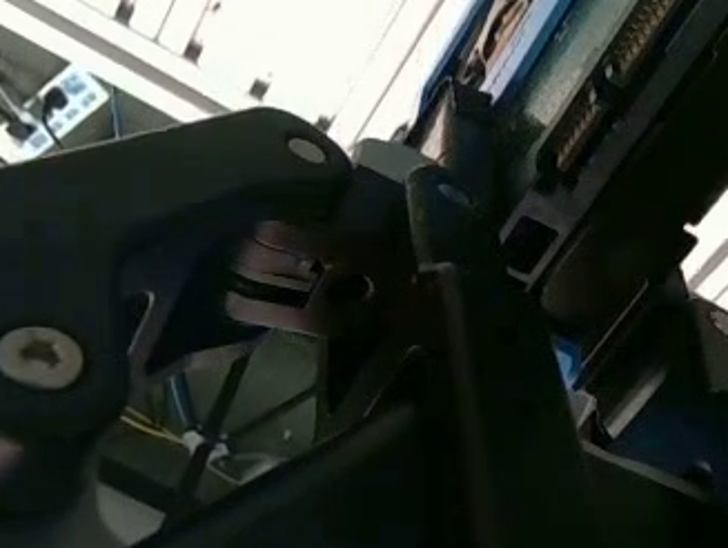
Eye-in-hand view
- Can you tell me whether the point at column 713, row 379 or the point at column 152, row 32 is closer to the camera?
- the point at column 713, row 379
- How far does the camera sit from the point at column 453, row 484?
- 74 mm
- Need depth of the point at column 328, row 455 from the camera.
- 78 mm
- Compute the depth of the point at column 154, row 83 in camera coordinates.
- 507 mm
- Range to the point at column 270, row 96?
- 499 mm
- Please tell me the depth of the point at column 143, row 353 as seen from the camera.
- 98 mm
